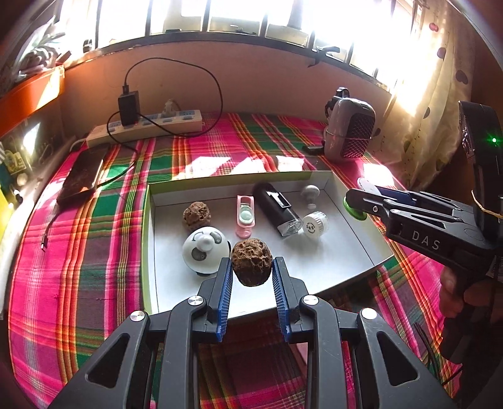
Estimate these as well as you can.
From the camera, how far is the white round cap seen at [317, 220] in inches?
7.6
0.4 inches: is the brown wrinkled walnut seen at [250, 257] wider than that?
Yes
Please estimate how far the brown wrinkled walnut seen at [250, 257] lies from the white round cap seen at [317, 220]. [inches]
4.4
